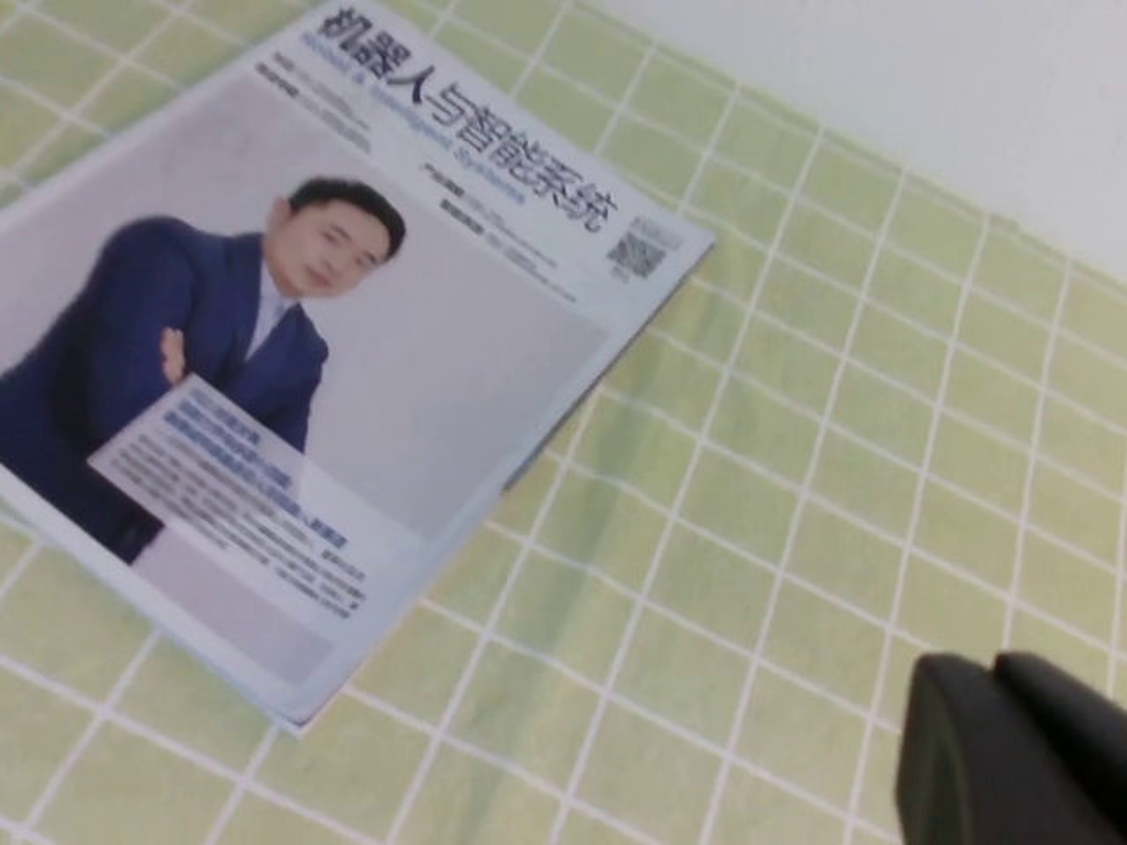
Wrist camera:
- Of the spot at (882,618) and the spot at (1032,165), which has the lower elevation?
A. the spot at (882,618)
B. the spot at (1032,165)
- A
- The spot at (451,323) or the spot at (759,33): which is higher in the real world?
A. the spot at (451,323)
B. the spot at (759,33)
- B
